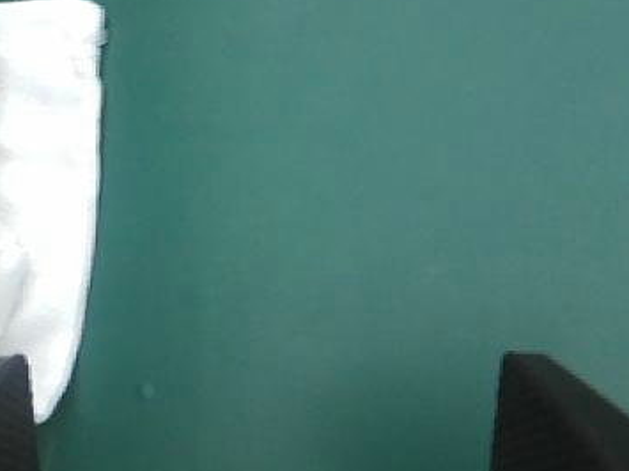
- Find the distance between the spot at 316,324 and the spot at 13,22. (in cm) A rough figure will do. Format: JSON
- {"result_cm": 17}
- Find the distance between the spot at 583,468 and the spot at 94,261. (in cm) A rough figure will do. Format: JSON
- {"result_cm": 24}
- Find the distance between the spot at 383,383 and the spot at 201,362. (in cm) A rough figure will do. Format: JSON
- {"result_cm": 6}
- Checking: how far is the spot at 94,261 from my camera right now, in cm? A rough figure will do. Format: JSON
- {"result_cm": 31}
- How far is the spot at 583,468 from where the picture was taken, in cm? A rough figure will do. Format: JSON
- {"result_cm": 10}
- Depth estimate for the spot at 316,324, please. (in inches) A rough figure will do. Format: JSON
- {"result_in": 12}
